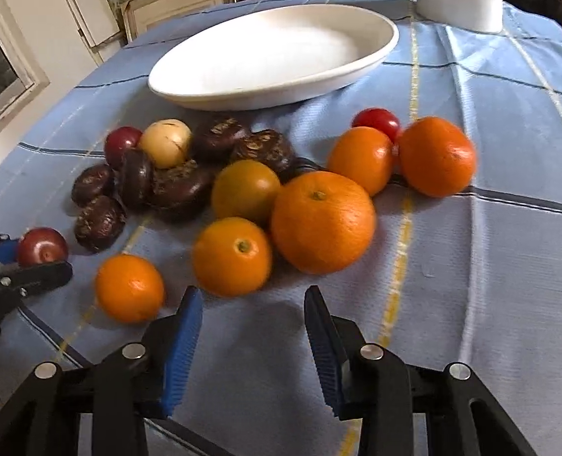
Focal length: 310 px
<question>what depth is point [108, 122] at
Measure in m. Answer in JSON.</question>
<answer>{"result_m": 0.313}</answer>
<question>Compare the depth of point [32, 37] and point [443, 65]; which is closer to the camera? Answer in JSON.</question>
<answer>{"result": "point [443, 65]"}</answer>
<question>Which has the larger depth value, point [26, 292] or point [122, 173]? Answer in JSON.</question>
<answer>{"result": "point [122, 173]"}</answer>
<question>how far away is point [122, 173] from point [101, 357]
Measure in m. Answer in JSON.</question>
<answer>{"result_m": 0.119}</answer>
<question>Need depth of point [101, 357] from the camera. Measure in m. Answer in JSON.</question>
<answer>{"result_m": 0.134}</answer>
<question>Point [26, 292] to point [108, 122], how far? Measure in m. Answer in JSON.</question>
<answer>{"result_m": 0.250}</answer>
